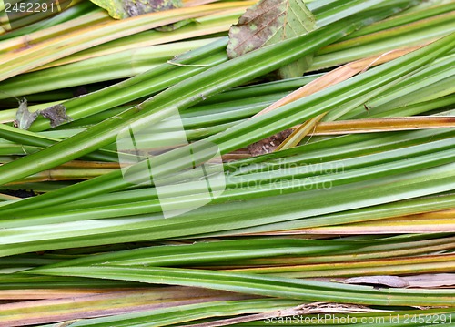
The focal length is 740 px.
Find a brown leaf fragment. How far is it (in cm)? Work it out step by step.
Location: (379, 281)
Edges: (345, 280), (409, 283)
Size in pixels = √((409 − 345)² + (283 − 280)²) = 64 px
True size ≈ 5.5 cm
Depth = focal length × true size ÷ size in pixels = 740 × 5.5 ÷ 64 = 63.6 cm
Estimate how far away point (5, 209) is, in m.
0.61
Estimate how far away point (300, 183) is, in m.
0.63
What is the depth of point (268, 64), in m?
0.65
